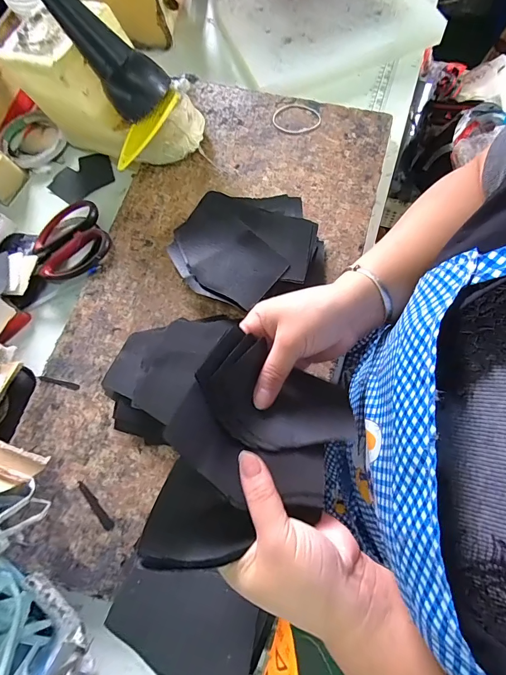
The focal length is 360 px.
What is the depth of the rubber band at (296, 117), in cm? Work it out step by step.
Endpoints: (271, 117), (321, 120)
Real span ≈ 6.7 cm
Span in the image = sqrt((321 - 271)^2 + (120 - 117)^2) = 50 px
Depth = focal length * real span / span in the image = 360 * 6.7 / 50 = 48.2 cm
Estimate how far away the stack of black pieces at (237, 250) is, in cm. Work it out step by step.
Endpoints: (168, 250), (324, 250)
Real span ≈ 17.4 cm
Span in the image = 324 - 168 = 156 px
Depth = focal length * real span / span in the image = 360 * 17.4 / 156 = 40.2 cm
